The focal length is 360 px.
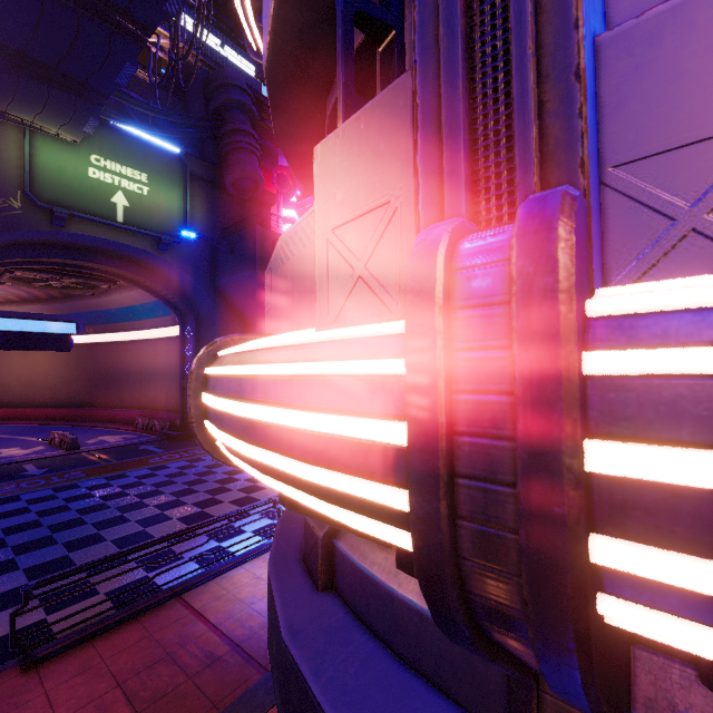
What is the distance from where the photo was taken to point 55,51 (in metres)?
12.3

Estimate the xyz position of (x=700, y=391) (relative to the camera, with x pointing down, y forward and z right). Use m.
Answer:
(0.05, 0.54, 0.52)

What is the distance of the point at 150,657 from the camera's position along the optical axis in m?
5.69

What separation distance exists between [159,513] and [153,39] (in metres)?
47.9

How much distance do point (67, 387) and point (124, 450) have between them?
20.2 meters

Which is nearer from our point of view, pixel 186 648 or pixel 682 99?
pixel 682 99

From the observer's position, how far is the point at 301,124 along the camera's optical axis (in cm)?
350

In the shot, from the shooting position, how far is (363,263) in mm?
1205

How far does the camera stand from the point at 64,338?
16500 mm

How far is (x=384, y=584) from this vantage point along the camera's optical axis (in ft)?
6.58

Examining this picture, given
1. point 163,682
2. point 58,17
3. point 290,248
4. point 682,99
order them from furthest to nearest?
1. point 58,17
2. point 163,682
3. point 290,248
4. point 682,99

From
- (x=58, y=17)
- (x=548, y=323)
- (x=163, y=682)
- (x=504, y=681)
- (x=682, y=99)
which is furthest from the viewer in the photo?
(x=58, y=17)

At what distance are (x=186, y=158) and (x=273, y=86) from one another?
24.7 meters

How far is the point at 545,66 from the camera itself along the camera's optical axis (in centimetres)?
81

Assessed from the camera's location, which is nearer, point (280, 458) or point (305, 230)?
point (280, 458)

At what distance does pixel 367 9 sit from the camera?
6.18 feet

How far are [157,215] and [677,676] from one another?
84.5ft

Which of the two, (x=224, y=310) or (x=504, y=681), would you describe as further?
(x=224, y=310)

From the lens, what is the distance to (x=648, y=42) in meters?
0.90

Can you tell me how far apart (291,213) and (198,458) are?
4981 cm

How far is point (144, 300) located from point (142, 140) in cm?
1212

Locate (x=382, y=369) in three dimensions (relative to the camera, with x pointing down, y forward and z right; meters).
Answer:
(0.03, 0.90, 0.07)

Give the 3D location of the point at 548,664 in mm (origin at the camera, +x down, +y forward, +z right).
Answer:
(560, 648, 349)
